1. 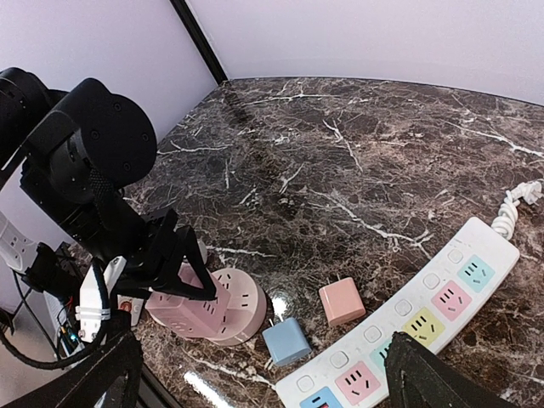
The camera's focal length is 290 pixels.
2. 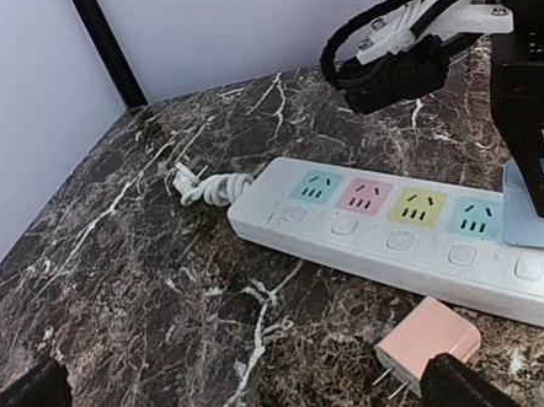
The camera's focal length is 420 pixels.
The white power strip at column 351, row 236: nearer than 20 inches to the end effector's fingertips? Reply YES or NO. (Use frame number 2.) YES
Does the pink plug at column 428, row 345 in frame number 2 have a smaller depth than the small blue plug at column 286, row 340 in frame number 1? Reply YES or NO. YES
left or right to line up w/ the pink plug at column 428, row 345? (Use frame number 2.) right
